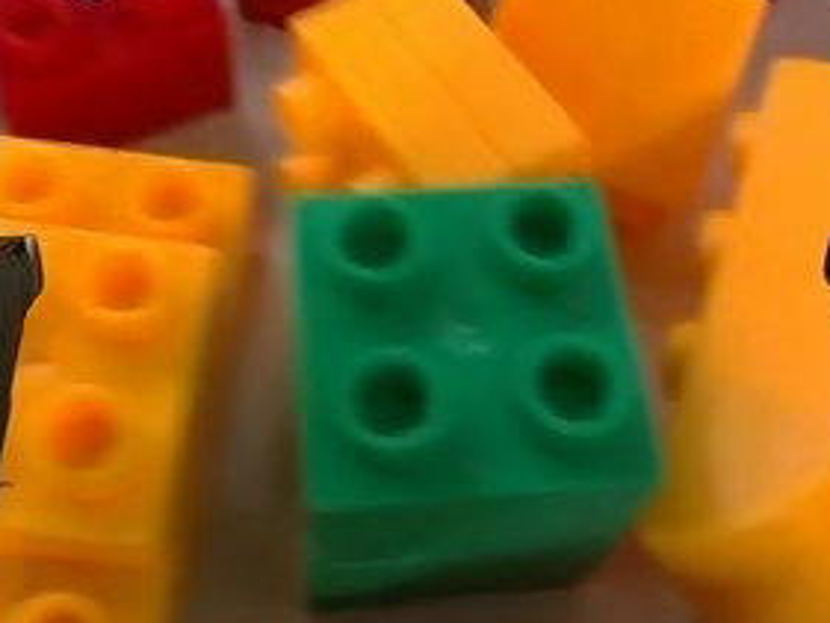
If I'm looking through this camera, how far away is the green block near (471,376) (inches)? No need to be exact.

around 4 inches

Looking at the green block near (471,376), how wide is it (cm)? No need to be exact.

around 3 centimeters

